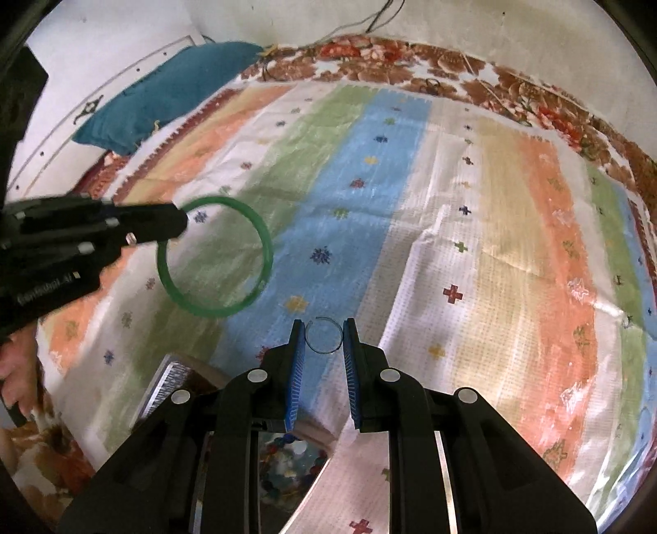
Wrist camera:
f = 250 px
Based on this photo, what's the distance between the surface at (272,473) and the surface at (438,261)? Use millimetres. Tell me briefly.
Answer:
Looks like 254 mm.
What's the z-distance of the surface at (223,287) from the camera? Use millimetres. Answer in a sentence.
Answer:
The depth is 260 mm.
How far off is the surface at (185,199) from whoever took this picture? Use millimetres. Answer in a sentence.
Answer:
The camera is 342 mm from the surface at (185,199).
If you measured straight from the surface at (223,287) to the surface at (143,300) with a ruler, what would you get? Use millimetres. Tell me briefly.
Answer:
120 mm
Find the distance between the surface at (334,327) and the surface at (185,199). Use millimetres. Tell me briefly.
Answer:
305 mm
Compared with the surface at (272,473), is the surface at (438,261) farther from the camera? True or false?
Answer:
true
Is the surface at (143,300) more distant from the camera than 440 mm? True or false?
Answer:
false
